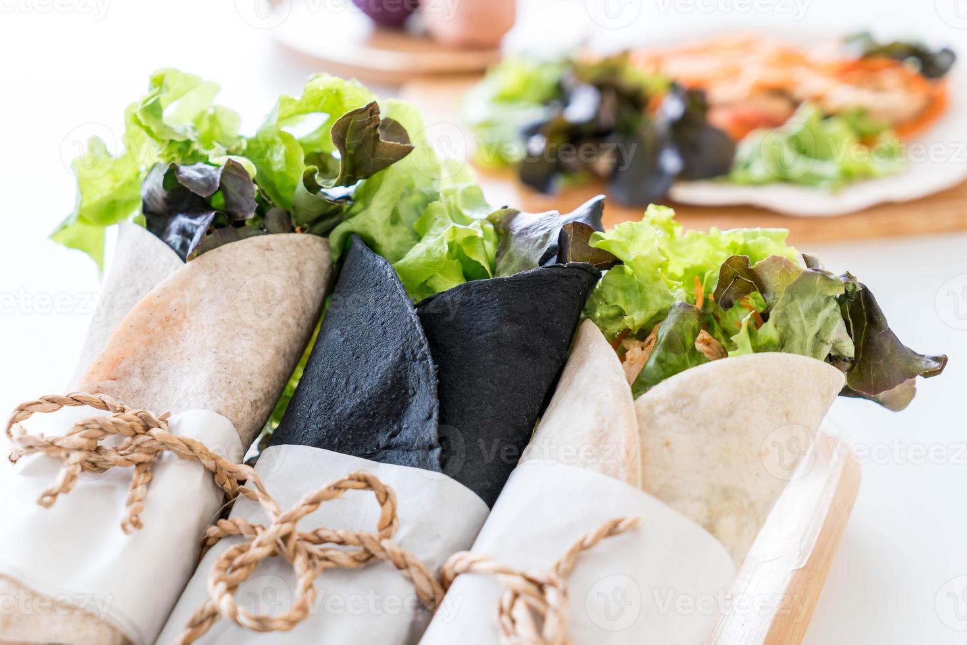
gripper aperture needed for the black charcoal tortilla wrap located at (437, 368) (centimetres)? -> 7.7
